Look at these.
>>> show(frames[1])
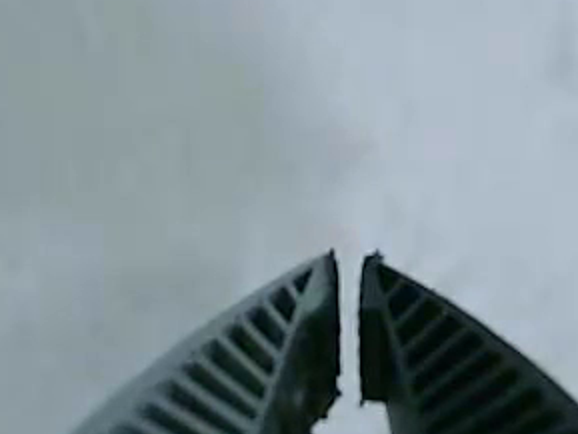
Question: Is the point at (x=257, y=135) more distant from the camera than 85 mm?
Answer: yes

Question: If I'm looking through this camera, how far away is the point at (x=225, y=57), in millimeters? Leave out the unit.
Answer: 142

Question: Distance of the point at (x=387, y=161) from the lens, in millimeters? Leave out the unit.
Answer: 142

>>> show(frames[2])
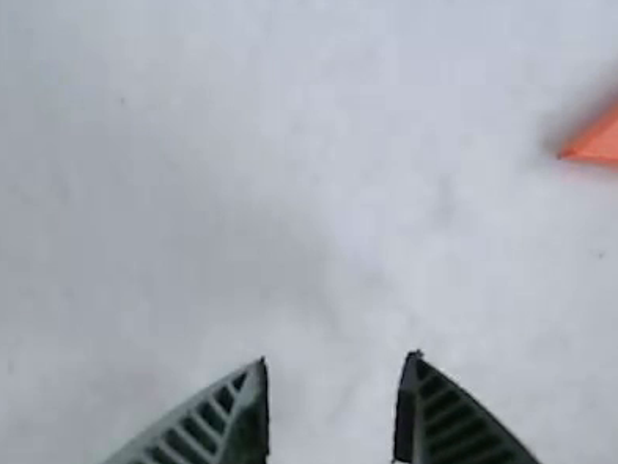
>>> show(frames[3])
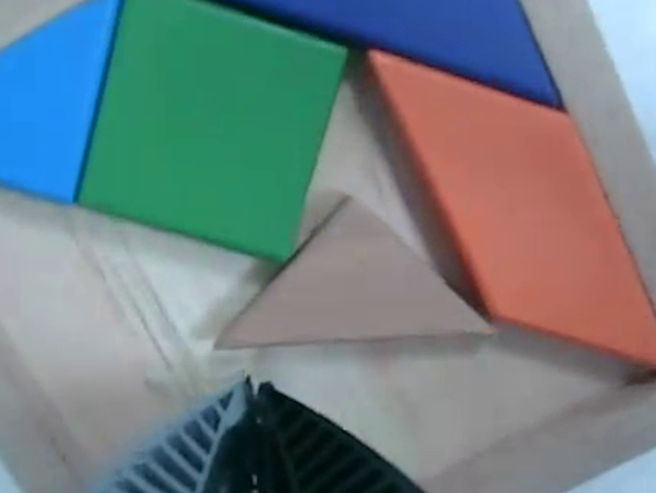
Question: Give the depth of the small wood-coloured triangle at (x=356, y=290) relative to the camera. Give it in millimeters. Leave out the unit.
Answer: 117

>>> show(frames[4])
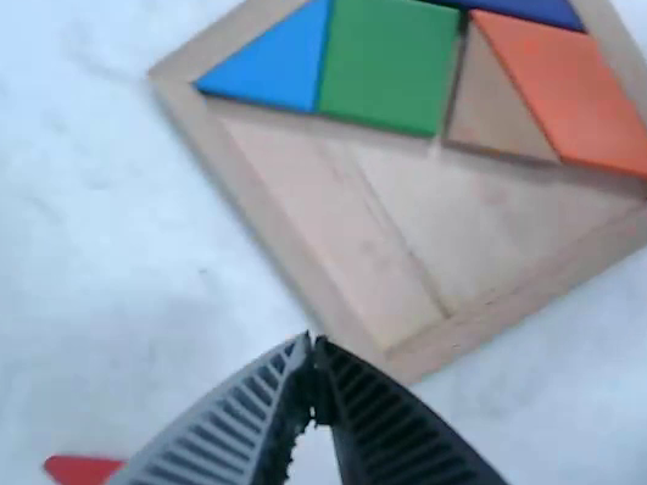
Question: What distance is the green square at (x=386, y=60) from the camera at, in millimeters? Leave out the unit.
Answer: 156

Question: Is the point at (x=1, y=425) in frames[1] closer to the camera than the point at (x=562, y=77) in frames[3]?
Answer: no

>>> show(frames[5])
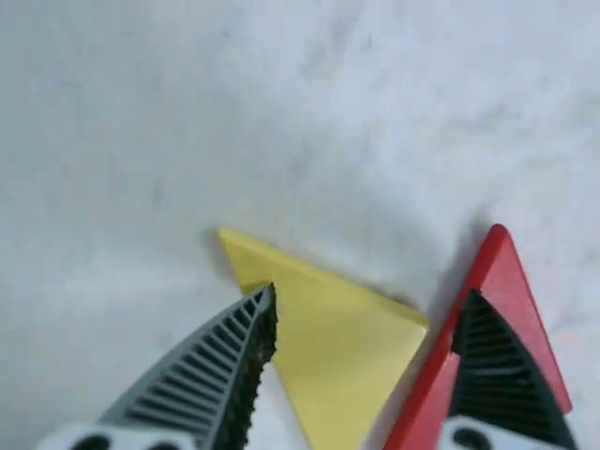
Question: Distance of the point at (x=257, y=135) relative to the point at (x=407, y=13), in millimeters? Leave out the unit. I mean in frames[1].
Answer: 31

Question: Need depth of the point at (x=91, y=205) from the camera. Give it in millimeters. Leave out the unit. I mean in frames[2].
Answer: 142

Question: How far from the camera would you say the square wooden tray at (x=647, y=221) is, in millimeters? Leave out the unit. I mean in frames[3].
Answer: 122

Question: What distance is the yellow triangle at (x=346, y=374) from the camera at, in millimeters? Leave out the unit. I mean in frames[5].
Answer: 129

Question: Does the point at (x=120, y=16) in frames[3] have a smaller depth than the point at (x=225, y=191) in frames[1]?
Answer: yes

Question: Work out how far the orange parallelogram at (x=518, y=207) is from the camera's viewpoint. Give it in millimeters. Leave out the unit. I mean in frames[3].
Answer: 118

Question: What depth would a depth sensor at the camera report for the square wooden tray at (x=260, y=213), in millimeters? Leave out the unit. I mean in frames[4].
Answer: 166

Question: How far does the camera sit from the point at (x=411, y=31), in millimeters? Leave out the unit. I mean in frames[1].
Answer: 139

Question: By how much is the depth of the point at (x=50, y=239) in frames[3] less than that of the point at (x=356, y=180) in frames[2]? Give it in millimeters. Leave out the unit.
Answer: 23

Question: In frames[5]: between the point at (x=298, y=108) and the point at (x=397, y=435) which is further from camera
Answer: point at (x=397, y=435)

